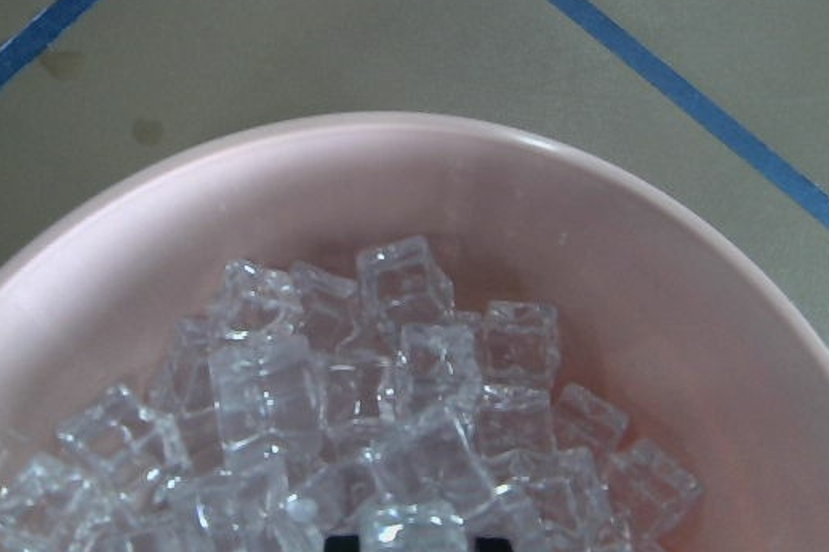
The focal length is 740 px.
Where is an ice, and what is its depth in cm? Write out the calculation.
Pixel: (388, 530)
Endpoints: (359, 533), (464, 533)
Span in pixels = 464 - 359 = 105 px
Physical span: about 2.3 cm
Distance from the camera = focal length * physical span / span in pixels = 740 * 2.3 / 105 = 16.2 cm
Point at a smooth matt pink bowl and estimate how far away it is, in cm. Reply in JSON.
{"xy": [679, 330], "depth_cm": 17.6}
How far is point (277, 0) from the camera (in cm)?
25.7
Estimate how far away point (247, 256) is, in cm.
19.1
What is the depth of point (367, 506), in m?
0.170
